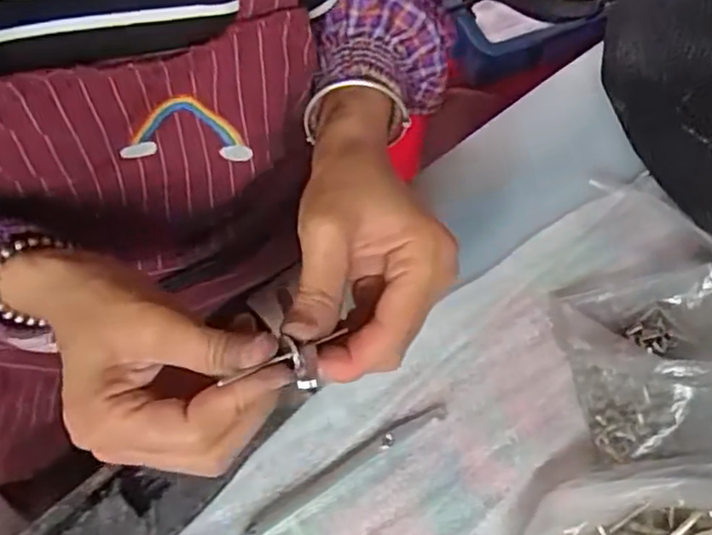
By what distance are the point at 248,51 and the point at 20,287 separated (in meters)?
0.146

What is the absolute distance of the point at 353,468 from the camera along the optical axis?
34.7 cm

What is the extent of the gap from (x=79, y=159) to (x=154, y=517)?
0.582 feet

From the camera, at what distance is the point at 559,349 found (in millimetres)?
376

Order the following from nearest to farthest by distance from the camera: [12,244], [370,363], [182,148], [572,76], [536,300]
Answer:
[370,363] → [12,244] → [182,148] → [536,300] → [572,76]

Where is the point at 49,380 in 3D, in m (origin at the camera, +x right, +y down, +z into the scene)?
(-0.219, 0.080, 0.484)

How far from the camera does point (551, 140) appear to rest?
1.381 feet

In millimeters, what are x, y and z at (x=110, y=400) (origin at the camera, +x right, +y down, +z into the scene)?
(-95, 51, 261)

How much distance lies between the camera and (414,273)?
27.6 centimetres

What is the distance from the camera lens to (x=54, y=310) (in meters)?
0.287

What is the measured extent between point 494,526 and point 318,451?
3.91 inches

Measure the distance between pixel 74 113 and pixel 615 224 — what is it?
31.2 centimetres

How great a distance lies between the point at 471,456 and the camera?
354 mm

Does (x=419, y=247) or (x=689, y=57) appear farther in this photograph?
(x=689, y=57)

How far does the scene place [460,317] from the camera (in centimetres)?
38.4

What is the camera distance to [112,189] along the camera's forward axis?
1.197 feet

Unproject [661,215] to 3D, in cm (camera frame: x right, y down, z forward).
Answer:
(19.2, -3.3, 39.9)

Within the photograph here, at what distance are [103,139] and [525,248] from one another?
0.808 feet

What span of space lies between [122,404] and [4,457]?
0.288 m

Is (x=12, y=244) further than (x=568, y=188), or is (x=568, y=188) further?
(x=568, y=188)

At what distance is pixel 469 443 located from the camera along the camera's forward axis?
35.7 centimetres

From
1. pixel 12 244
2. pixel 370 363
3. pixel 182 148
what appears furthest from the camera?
pixel 182 148

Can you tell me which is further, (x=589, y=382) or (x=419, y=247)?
(x=589, y=382)
